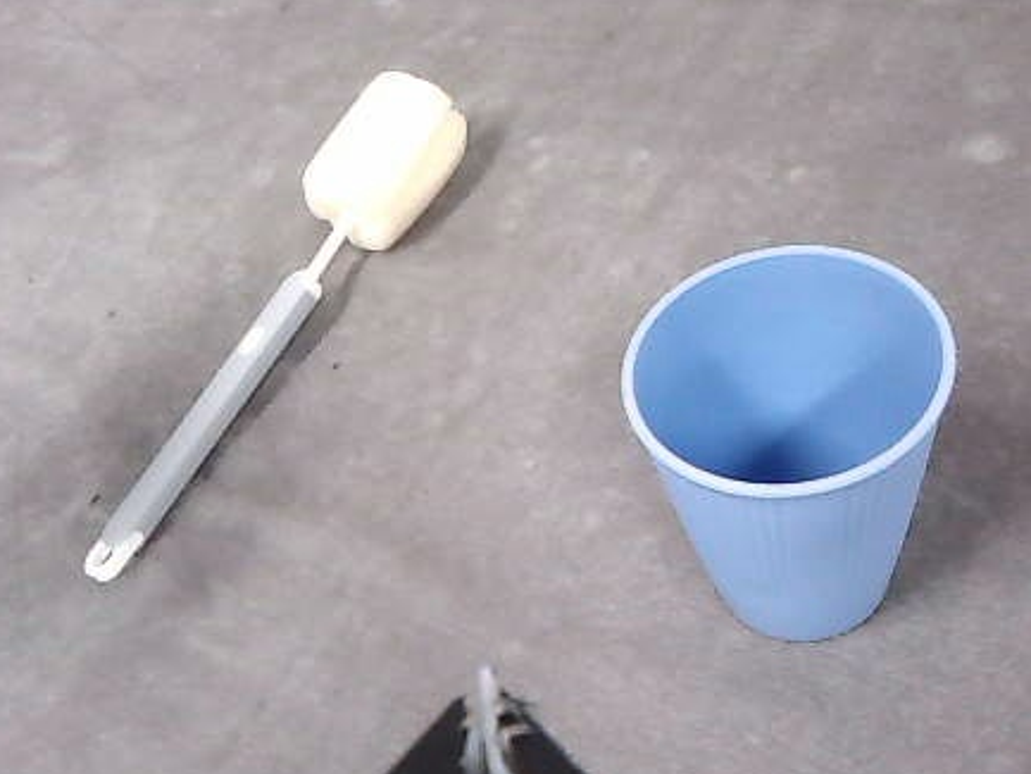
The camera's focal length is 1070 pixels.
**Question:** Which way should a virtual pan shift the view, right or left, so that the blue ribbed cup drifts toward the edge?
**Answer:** left

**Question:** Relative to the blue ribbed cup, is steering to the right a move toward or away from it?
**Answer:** toward

